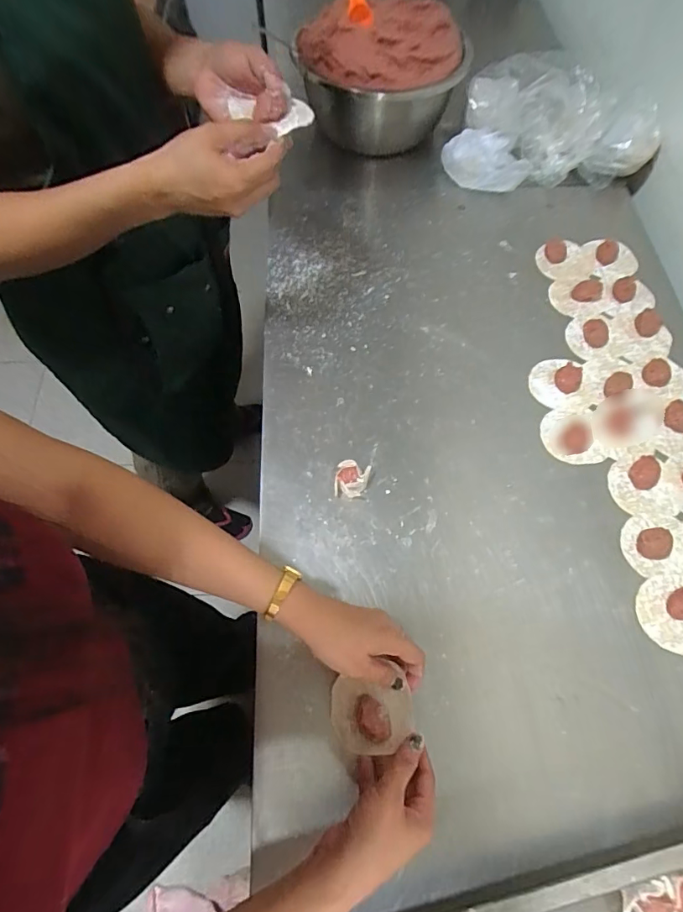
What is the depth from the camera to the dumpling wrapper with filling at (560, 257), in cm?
72.9
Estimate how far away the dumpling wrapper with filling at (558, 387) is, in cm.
62.6
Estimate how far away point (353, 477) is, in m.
0.54
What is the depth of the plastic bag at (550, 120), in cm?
76.7
